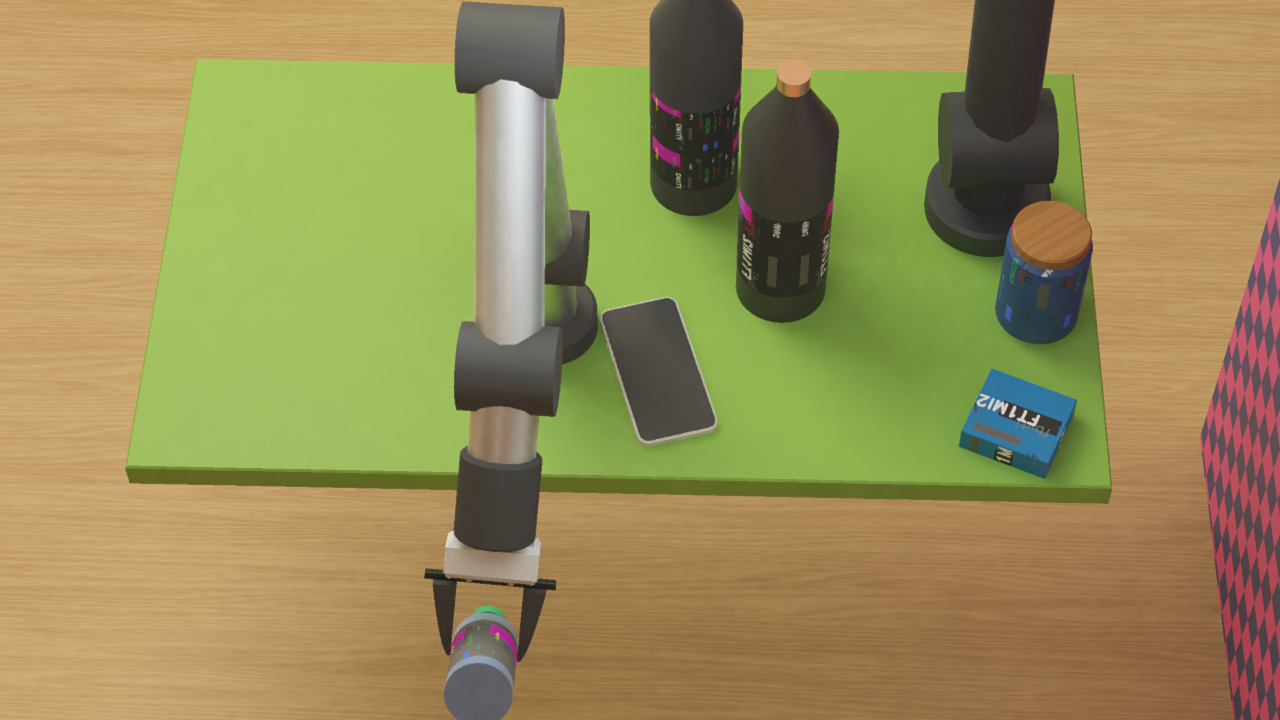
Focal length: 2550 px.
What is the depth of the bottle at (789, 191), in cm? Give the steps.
Actual size ≈ 8.6 cm
Opposite edges: (739, 189), (833, 193)
Size in pixels = √((833 - 739)² + (193 - 189)²) = 94 px
Depth = focal length · actual size / size in pixels = 2550 · 8.6 / 94 = 233.3 cm
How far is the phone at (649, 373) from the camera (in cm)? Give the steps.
Actual size ≈ 7.7 cm
Opposite edges: (620, 383), (696, 359)
Size in pixels = √((696 - 620)² + (383 - 359)²) = 80 px
Depth = focal length · actual size / size in pixels = 2550 · 7.7 / 80 = 245.4 cm
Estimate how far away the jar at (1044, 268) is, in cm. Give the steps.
Actual size ≈ 14.1 cm
Opposite edges: (1030, 342), (1058, 202)
Size in pixels = √((1058 - 1030)² + (342 - 202)²) = 143 px
Depth = focal length · actual size / size in pixels = 2550 · 14.1 / 143 = 251.4 cm
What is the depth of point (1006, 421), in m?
2.365
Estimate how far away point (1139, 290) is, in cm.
334.3
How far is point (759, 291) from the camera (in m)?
2.436
